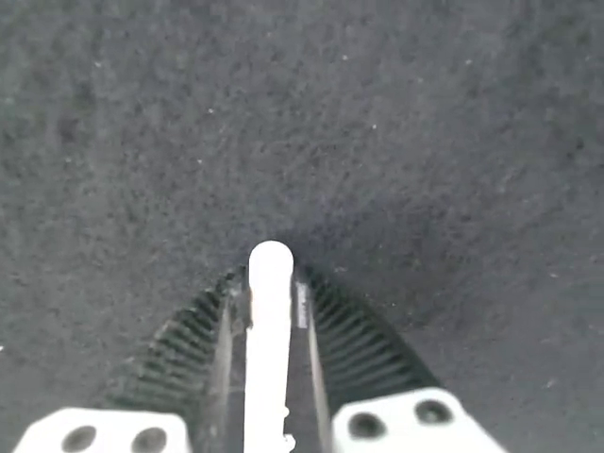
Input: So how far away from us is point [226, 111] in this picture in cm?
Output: It's roughly 10.2 centimeters from the lens.
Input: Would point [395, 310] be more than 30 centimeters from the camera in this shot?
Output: no
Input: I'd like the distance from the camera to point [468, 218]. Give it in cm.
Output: 11.7 centimeters or so.
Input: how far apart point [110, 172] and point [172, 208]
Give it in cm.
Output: The distance is about 1.7 centimeters.
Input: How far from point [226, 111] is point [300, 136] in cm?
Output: I'd say 1.9 centimeters.
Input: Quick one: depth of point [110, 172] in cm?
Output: About 10.6 centimeters.
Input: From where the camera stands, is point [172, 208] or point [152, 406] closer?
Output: That's point [152, 406].
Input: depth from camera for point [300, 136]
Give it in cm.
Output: Roughly 10.5 centimeters from the viewpoint.
